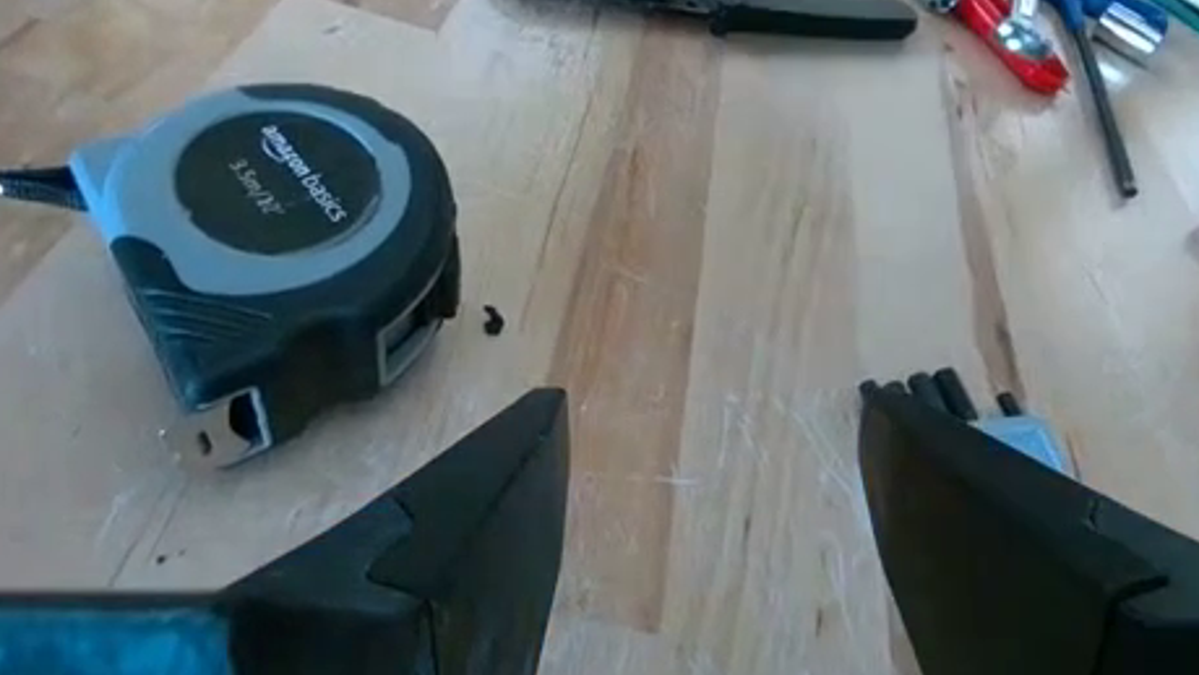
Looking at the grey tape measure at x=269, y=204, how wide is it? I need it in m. roughly 0.055m
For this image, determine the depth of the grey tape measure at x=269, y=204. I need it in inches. roughly 5.7in
